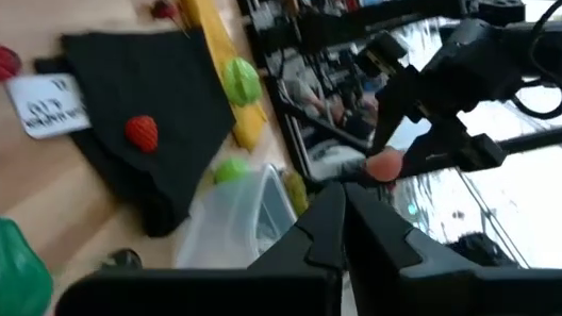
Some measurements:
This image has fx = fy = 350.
Query: Rebuilding this photo as paper cutout layers, should the red berry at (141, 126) be placed in front of the green pepper at (13, 280)?
Result: no
Query: Placing a thin print of this photo face down on a lightbox and looking down through the paper, which side would the red berry appear on: right or left?
Result: right
Query: Trimming a strip off just one side edge, which side, right or left, would you crop to cut out the white tag at (44, 94) but keep the red berry?
Result: left
